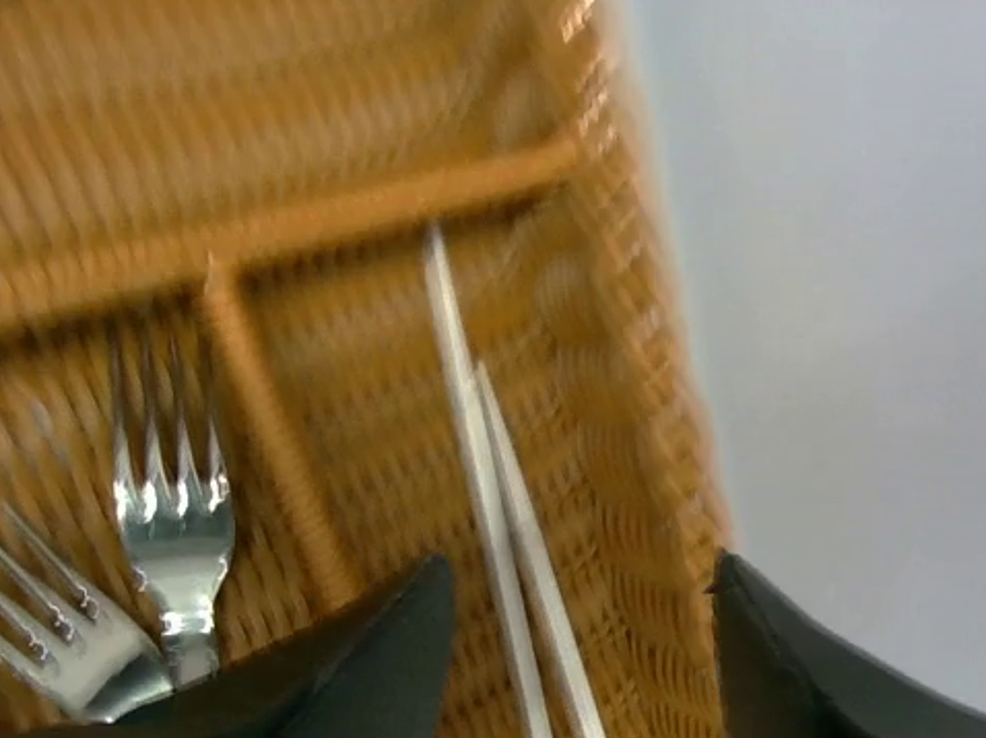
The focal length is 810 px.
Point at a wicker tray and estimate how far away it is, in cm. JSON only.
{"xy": [213, 159], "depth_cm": 19.7}
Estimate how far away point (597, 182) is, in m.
0.197
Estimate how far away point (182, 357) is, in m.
0.199
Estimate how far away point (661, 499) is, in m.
0.236
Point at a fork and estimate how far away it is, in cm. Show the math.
Position in the image: (93, 664)
Edges: (12, 670), (90, 584)
Size in pixels = √((90 - 12)² + (670 - 584)²) = 116 px
Physical size ≈ 2.6 cm
Depth = focal length × physical size / size in pixels = 810 × 2.6 / 116 = 18.2 cm
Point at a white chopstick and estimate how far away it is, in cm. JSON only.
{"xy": [471, 423], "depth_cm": 24.3}
